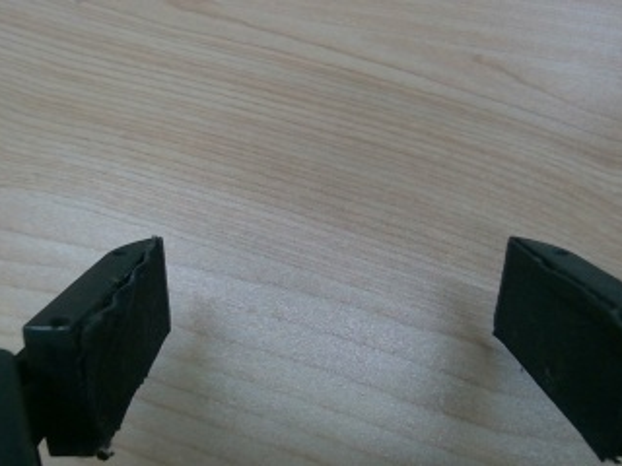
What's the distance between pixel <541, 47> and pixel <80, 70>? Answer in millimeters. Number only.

163

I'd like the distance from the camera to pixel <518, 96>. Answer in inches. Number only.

5.6

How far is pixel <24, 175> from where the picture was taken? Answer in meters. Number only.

0.128

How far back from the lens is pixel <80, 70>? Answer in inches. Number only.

5.8

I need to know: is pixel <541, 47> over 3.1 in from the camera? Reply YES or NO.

YES

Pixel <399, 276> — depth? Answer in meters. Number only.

0.116

